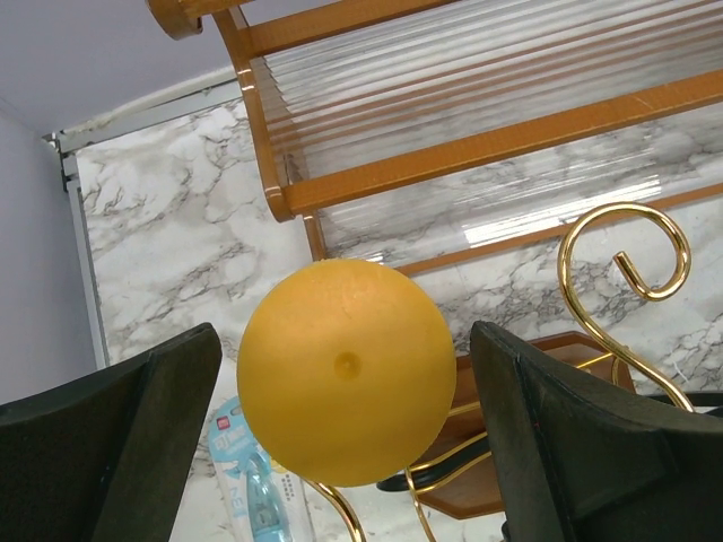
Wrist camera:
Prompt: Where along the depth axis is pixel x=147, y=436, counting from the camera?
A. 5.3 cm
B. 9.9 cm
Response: B

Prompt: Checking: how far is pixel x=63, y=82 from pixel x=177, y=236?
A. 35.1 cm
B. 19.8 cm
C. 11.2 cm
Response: B

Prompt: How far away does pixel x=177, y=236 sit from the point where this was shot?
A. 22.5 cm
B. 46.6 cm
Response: B

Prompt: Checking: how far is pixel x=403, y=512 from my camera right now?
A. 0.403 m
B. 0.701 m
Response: A

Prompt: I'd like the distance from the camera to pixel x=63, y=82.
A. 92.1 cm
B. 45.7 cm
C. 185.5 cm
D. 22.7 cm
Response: B

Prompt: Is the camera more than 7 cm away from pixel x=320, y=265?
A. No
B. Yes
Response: B

